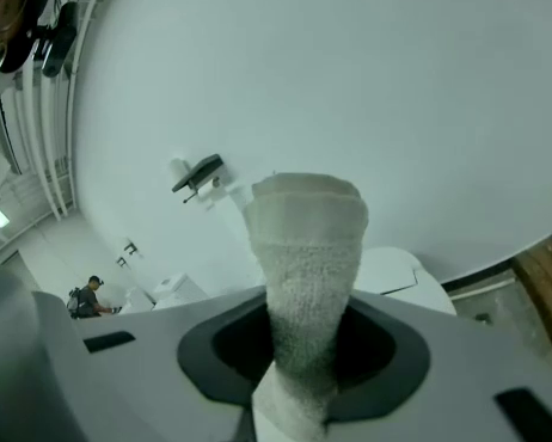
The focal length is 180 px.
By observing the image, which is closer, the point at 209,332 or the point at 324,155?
the point at 209,332

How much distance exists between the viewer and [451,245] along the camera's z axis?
1.676ft

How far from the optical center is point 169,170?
2.467ft

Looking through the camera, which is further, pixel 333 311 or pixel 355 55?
pixel 355 55

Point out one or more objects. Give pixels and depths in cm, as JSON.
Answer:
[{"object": "cloth", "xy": [306, 257], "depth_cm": 7.5}]

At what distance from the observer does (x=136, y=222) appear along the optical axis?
1.45 meters

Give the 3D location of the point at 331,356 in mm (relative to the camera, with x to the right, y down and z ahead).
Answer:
(26, 71, 81)

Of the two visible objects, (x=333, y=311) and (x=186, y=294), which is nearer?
(x=333, y=311)

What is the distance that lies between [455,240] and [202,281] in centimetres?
166.2

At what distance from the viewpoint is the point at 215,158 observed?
69.5 cm

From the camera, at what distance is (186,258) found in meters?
1.35

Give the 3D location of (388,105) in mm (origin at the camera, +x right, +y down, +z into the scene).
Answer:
(303, -315, 376)

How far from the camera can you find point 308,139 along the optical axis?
0.53m

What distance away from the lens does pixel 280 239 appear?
7.8 cm

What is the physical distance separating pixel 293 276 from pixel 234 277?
1208 mm

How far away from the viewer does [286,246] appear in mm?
77

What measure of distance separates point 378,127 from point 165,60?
889 mm

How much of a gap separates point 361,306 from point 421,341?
0.03 metres
